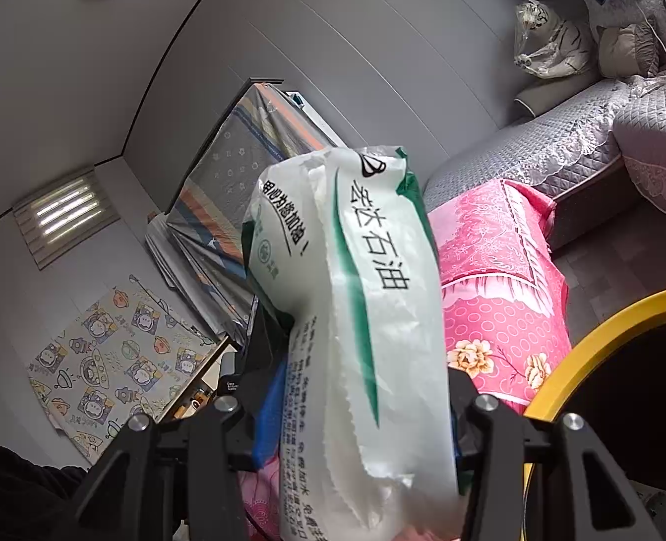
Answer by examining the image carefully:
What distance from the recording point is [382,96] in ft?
5.785

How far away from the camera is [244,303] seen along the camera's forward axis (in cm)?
242.6

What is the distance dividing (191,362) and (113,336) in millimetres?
784

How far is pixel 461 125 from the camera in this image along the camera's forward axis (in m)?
1.677

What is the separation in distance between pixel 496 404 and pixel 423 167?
2063 mm

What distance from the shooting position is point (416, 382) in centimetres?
7.5

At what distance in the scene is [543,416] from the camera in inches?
6.99

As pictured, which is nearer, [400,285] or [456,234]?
[400,285]

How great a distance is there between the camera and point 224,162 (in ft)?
6.033

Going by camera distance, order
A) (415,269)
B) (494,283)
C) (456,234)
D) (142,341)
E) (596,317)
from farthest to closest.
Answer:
1. (142,341)
2. (596,317)
3. (456,234)
4. (494,283)
5. (415,269)

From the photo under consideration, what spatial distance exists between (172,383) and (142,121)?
2.690 meters

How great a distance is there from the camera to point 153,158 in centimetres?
272.4

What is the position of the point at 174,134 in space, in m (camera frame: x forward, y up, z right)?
(2.474, 1.316, -1.573)

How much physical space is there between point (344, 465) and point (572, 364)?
23.0 cm

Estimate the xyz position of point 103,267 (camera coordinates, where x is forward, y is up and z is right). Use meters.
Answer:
(2.288, 0.030, -2.179)

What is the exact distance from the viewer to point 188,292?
2.657m

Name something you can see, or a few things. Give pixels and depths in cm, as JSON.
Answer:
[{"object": "bulging white plastic pack", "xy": [355, 330], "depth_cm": 7.9}]

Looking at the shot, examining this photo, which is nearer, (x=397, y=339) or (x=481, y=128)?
(x=397, y=339)
